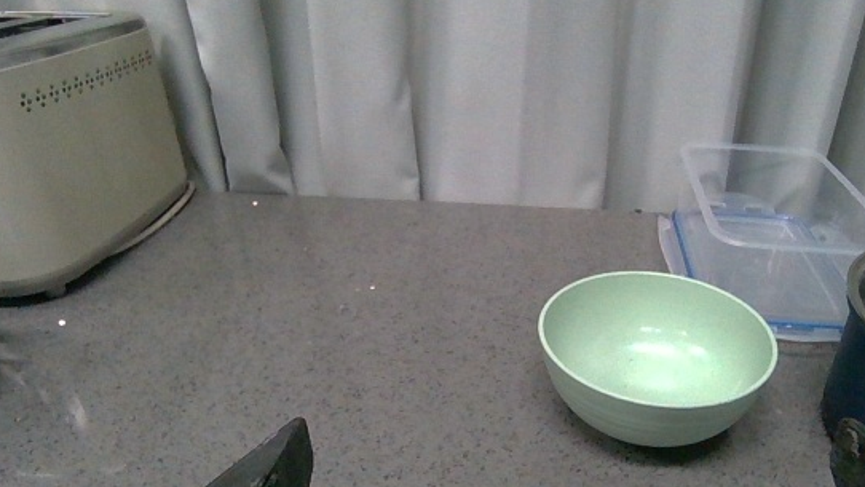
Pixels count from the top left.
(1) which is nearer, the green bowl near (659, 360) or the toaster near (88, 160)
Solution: In the depth comparison of the green bowl near (659, 360) and the toaster near (88, 160), the closer one is the green bowl.
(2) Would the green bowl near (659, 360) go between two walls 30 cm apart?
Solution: Yes
